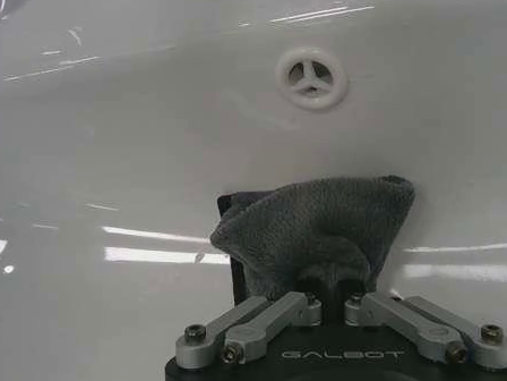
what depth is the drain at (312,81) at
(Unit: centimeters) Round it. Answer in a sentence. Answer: The drain at (312,81) appears at a camera distance of 16 centimeters.
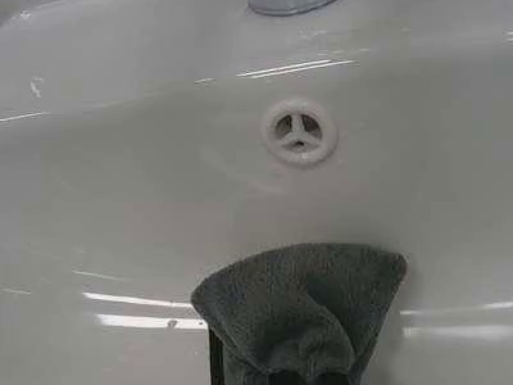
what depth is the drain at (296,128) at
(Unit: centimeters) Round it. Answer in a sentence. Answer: The drain at (296,128) appears at a camera distance of 17 centimeters.
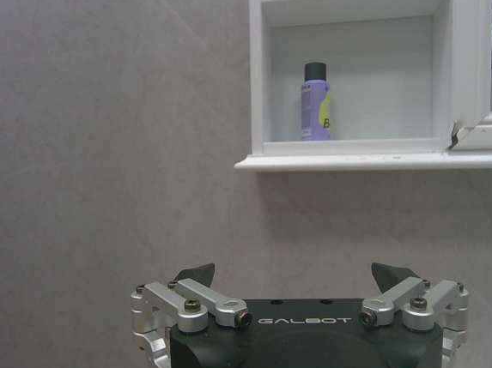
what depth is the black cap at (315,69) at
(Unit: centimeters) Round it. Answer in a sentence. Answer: The black cap at (315,69) appears at a camera distance of 50 centimeters.
